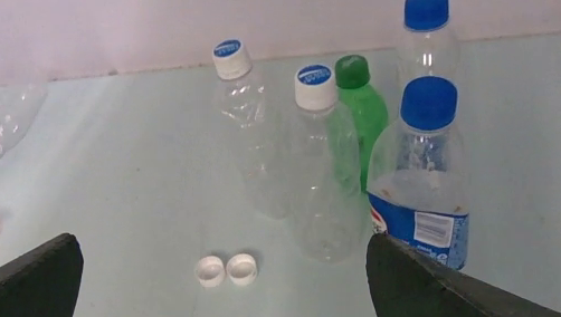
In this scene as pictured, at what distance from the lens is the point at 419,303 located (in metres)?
0.110

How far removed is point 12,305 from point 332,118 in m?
0.301

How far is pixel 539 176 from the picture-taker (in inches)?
20.60

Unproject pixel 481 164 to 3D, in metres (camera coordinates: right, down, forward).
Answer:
(0.215, 0.008, 0.549)

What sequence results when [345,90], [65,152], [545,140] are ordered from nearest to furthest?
[345,90]
[545,140]
[65,152]

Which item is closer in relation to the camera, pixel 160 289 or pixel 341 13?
pixel 160 289

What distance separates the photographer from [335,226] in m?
0.461

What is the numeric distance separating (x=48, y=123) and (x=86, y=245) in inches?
12.60

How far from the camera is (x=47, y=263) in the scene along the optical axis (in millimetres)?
116

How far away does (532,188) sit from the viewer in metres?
0.514

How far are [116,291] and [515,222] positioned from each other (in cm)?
41.2

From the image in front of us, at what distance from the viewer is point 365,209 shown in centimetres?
51.6

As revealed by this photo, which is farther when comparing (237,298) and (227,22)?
(227,22)

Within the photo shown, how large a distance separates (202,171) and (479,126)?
338 millimetres

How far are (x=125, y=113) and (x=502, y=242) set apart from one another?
0.562m

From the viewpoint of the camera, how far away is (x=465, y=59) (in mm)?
694

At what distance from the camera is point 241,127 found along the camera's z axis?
1.452 feet

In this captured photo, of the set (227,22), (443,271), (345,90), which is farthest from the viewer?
(227,22)

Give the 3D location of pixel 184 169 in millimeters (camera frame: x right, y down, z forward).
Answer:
(-128, 14, 632)

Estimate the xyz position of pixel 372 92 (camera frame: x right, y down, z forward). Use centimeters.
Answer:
(8.4, -6.1, 46.8)

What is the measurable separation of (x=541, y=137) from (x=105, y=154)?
0.557 m

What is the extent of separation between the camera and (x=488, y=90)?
0.638 metres
